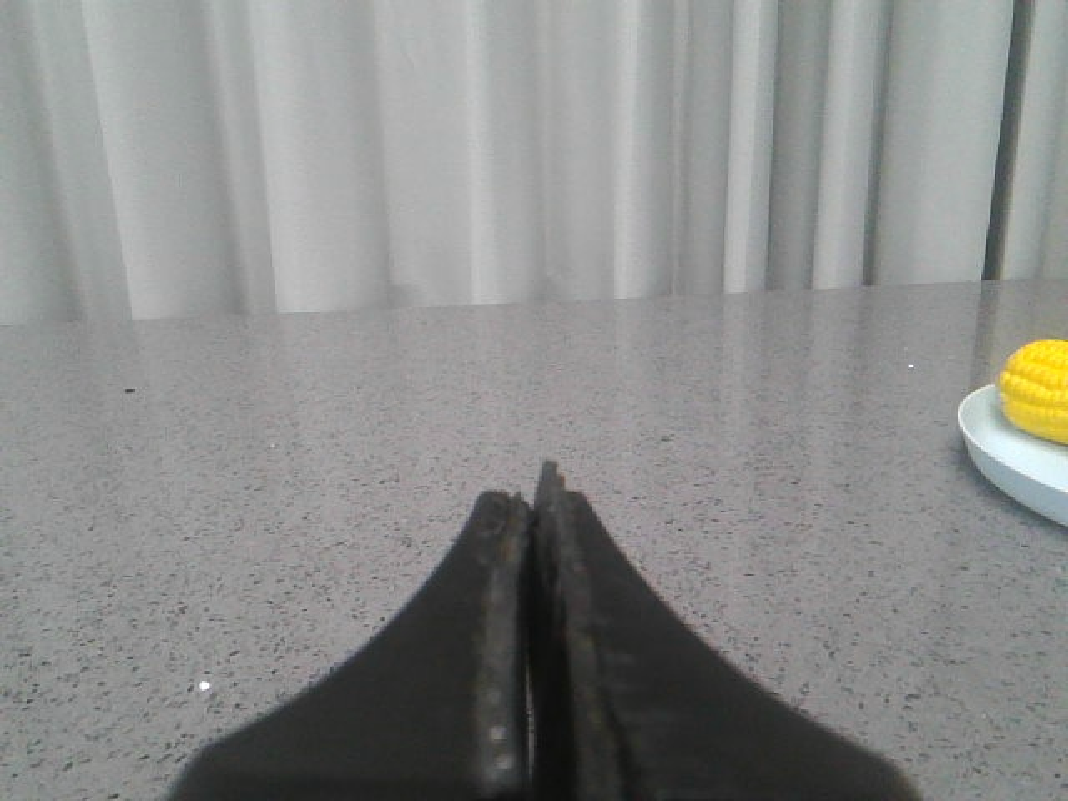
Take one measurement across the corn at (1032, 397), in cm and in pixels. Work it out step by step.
Physical size ≈ 4.5 cm
Edges: (1032, 342), (1032, 433)
Apparent size = 433 - 342 = 91 px
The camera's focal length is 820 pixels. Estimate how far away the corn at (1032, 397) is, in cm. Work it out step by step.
Distance = focal length · physical size / apparent size = 820 · 4.5 / 91 = 40.5 cm
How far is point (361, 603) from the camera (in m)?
0.299
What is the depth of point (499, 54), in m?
0.695
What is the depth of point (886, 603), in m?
0.288
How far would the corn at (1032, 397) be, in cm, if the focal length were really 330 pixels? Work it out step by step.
Distance = focal length · physical size / apparent size = 330 · 4.5 / 91 = 16.3 cm
